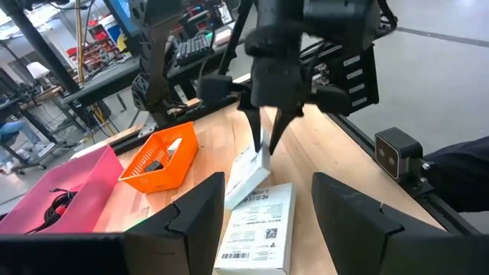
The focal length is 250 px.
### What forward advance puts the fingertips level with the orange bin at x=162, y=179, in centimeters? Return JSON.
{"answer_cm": 29.3}

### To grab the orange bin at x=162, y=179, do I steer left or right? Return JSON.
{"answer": "left"}

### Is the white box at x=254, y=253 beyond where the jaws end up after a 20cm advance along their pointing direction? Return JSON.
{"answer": false}

